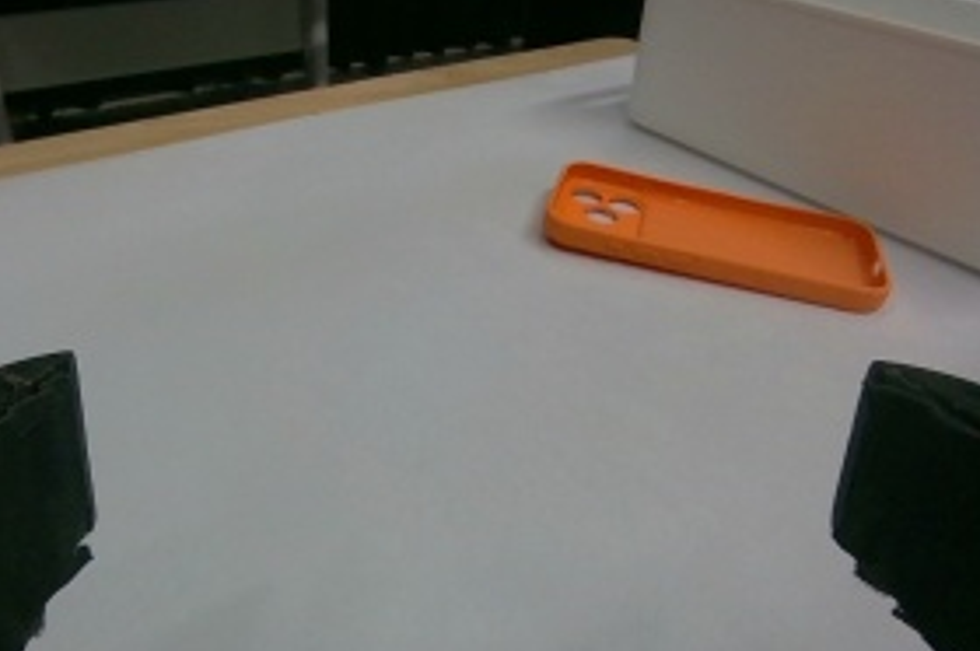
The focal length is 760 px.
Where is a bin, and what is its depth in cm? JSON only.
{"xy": [911, 103], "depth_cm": 34.7}
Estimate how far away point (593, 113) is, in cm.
50.2
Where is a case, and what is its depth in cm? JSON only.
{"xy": [715, 236], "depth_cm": 36.9}
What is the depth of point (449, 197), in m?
0.40
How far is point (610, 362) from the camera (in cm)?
29.1
